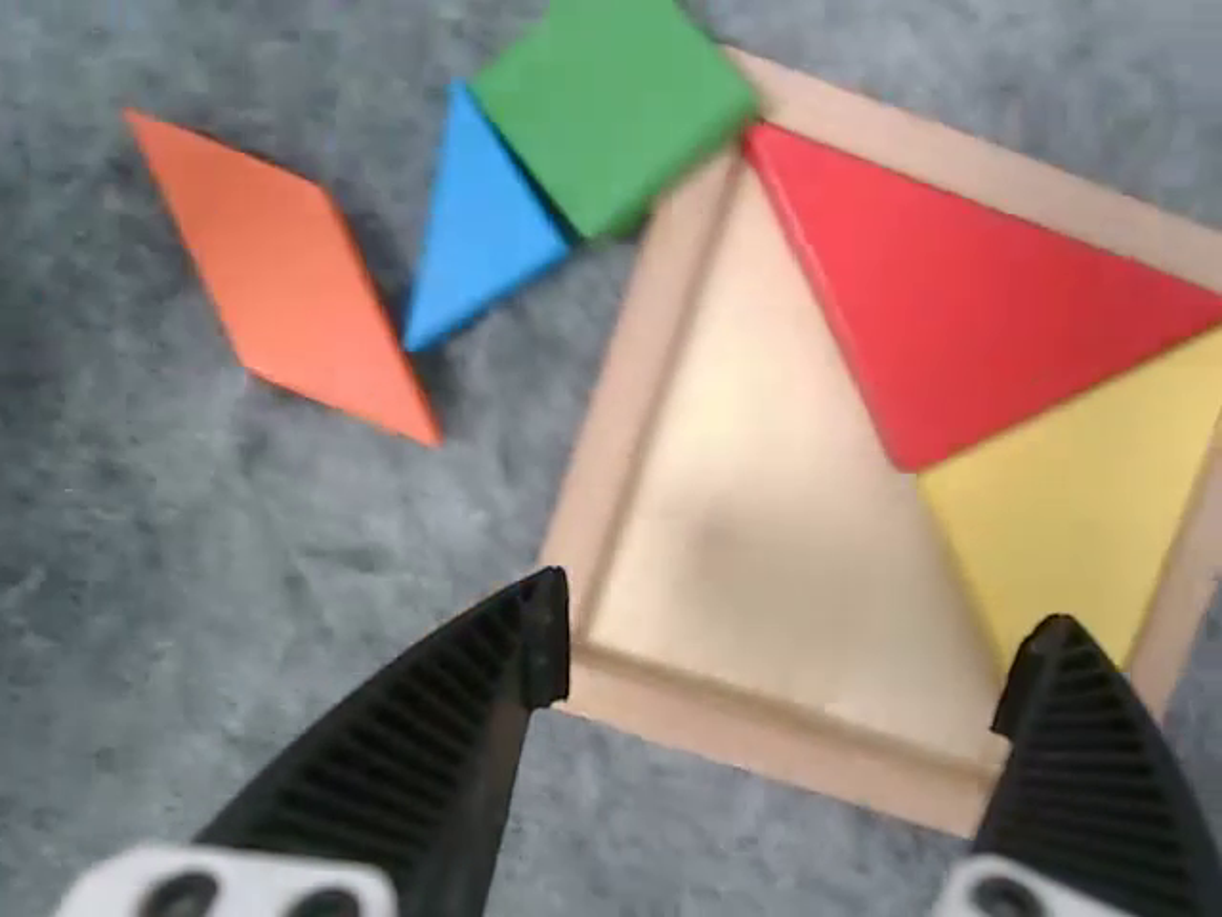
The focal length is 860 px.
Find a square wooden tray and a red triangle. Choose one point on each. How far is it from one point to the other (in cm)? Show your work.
Square wooden tray: pixel (774, 625), depth ~ 16.8 cm
Red triangle: pixel (974, 316), depth ~ 15.6 cm
Gap across the image ~ 6.8 cm
Depth gap = 16.8 - 15.6 = 1.2 cm
Straight-line distance = sqrt(gap across the image**2 + depth gap**2) = sqrt(6.8**2 + 1.2**2) = 6.9 cm
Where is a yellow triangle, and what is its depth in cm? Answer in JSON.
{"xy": [1058, 514], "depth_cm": 16.6}
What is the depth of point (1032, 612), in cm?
16.7
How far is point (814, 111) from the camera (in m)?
0.15
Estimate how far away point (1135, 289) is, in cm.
15.6
